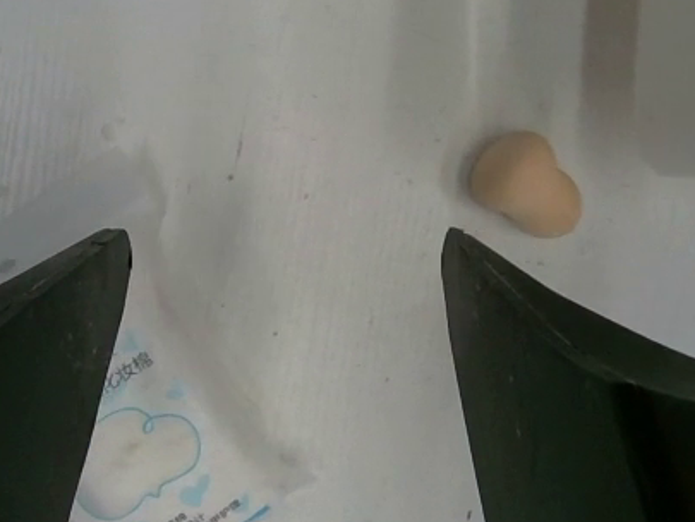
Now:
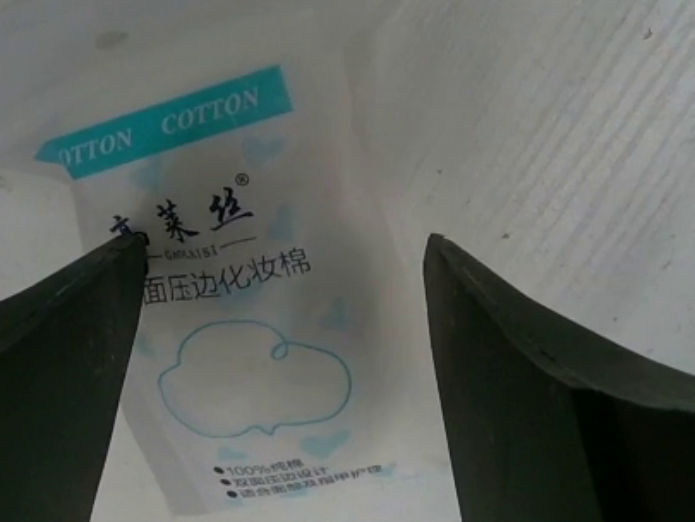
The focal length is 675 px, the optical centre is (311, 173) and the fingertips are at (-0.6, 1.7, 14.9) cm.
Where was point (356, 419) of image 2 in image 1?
[210, 463]
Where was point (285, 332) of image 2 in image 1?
[147, 410]
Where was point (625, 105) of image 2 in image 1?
[310, 235]
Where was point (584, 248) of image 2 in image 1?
[322, 326]
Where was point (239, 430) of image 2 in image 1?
[136, 502]
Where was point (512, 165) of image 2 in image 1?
[263, 288]
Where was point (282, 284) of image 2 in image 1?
[138, 377]
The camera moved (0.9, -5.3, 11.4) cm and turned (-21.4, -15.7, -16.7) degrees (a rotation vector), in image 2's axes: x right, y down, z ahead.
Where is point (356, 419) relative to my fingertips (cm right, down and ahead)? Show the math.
Same point in image 1: (210, 463)
Lens distortion: small
With the camera's turn undone = (210, 463) rotated by (21.4, 15.7, 16.7) degrees = (359, 184)
Parallax in y = 184 − 419 = -235 px
Pixels from centre = 184 − 173 = 11 px
Depth = (focal length × move down − pixels from centre × move ahead) / parallax = (675 × (-5.3) − 11 × 11.4) / (-235) = (-3577.5 − 125.4) / (-235) = -3702.9 / (-235) = 15.8 cm
Right of the camera = (x − centre x) × depth / focal length = (356 − 311) × 15.8 / 675 = 1.1 cm
Down from the camera = (y − centre y) × depth / focal length = (419 − 173) × 15.8 / 675 = 5.8 cm
From the fingertips = (right, down, depth) − fingertips = (1.1, 5.8, 15.8) − (-0.6, 1.7, 14.9) = (1.7, 4.1, 0.9) cm
Between the fingers? no
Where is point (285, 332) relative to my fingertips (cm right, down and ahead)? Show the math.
Same point in image 1: (147, 410)
Lens distortion: small
With the camera's turn undone = (147, 410) rotated by (21.4, 15.7, 16.7) degrees = (317, 121)
Parallax in y = 121 − 332 = -211 px
Pixels from centre = 121 − 173 = -52 px
Depth = (focal length × move down − pixels from centre × move ahead) / parallax = (675 × (-5.3) − (-52) × 11.4) / (-211) = (-3577.5 − (-592.8)) / (-211) = -2984.7 / (-211) = 14.1 cm
Right of the camera = (x − centre x) × depth / focal length = (285 − 311) × 14.1 / 675 = -0.5 cm
Down from the camera = (y − centre y) × depth / focal length = (332 − 173) × 14.1 / 675 = 3.3 cm
From the fingertips = (right, down, depth) − fingertips = (-0.5, 3.3, 14.1) − (-0.6, 1.7, 14.9) = (0.1, 1.6, -0.8) cm
Between the fingers? yes
